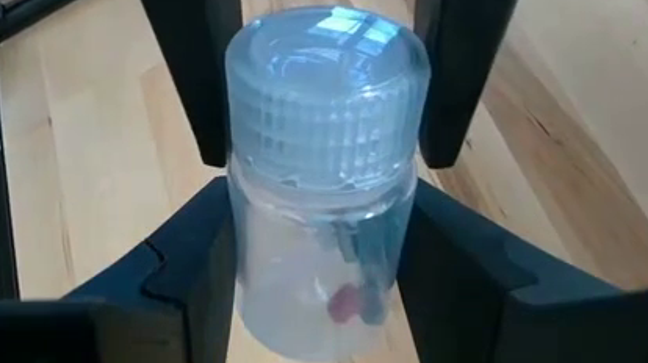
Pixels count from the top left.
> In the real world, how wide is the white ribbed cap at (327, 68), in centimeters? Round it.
3 cm
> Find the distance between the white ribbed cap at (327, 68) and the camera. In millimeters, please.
78 mm
